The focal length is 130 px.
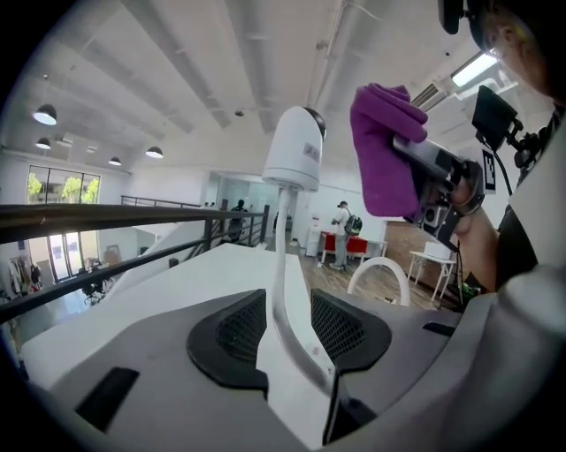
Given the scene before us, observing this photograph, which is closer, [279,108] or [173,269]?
[173,269]

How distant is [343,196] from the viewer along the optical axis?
4.066 meters

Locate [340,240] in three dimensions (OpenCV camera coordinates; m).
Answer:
(1.312, 0.419, 3.198)

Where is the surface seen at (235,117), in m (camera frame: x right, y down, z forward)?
(-1.608, -3.300, 3.338)

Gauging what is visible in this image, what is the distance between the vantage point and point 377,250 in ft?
13.022

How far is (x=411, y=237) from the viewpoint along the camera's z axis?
278.2 cm

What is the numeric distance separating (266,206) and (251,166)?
4.725ft

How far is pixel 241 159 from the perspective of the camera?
13.413ft

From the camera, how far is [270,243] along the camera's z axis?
4.820 metres

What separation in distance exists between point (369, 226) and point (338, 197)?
4.837ft

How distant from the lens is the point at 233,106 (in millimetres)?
2790

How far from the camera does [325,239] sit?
3.357 m

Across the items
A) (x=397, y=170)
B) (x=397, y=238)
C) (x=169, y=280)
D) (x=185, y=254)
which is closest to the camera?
(x=397, y=170)

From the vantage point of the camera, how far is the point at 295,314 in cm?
40.2

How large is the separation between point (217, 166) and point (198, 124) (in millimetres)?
1754

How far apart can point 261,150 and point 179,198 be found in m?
3.589

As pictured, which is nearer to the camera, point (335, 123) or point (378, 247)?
point (335, 123)

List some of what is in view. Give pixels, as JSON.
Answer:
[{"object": "white table", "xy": [160, 301]}, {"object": "black railing", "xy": [89, 214]}, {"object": "white cable", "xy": [279, 267]}]
